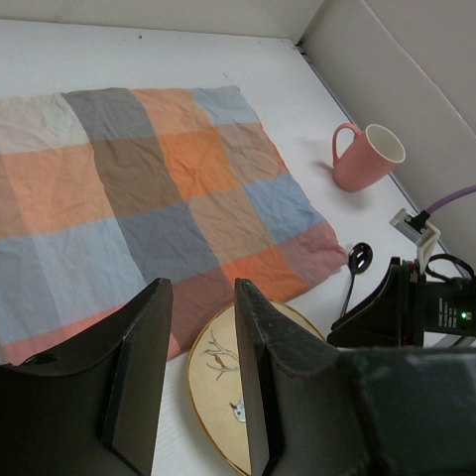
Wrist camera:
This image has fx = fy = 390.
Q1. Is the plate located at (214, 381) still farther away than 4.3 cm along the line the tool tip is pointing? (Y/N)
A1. Y

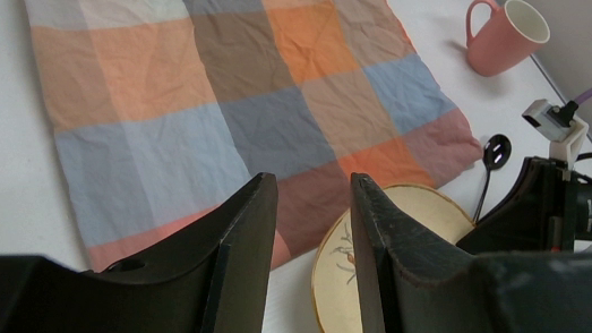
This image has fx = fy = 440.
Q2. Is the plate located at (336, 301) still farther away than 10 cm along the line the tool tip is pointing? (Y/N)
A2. N

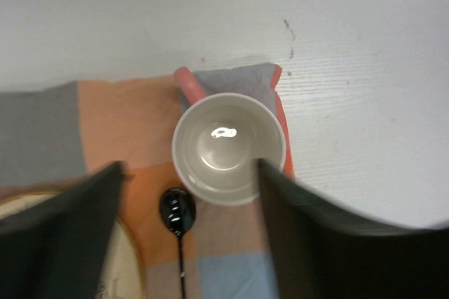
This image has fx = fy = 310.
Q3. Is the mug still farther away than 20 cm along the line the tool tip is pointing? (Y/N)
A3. N

